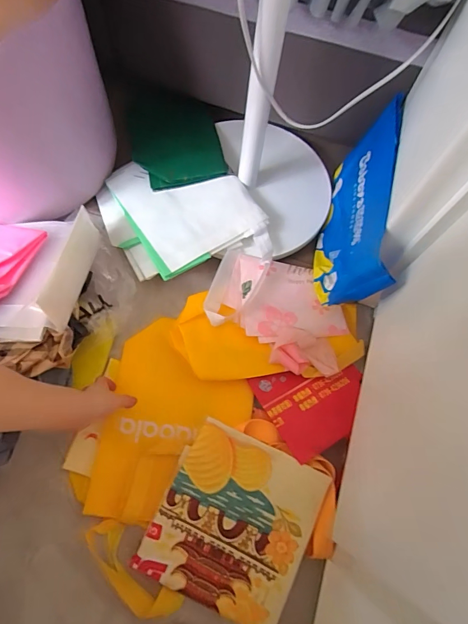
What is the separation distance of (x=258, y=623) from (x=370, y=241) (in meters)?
0.559

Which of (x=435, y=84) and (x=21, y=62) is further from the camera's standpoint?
(x=435, y=84)

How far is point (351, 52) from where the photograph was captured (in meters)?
0.578

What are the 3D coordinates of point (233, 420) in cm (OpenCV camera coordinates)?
(-0.1, 17.6, 61.1)

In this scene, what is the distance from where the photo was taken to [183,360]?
0.625 meters

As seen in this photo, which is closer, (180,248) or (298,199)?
(180,248)

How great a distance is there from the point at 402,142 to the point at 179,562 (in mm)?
695

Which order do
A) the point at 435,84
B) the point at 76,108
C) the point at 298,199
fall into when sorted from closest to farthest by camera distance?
the point at 435,84, the point at 76,108, the point at 298,199

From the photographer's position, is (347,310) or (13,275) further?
(347,310)

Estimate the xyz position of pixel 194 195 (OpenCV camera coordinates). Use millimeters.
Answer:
(-74, -221, 713)

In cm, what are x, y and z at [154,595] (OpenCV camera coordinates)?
(-11.0, 39.3, 52.2)

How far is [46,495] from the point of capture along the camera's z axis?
60.9cm

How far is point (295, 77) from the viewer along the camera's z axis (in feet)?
2.087

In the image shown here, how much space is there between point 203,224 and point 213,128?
273 millimetres

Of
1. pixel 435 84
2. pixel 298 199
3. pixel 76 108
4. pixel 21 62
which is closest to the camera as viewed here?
pixel 21 62

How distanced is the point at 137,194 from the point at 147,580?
2.087 ft

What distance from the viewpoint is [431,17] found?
49.4 centimetres

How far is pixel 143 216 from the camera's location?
0.689m

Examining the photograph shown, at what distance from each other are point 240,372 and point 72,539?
0.365 metres

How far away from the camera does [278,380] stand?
0.634m

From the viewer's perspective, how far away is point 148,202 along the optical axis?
71.0 centimetres

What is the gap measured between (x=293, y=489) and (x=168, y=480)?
0.618ft

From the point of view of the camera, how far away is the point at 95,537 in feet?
1.739
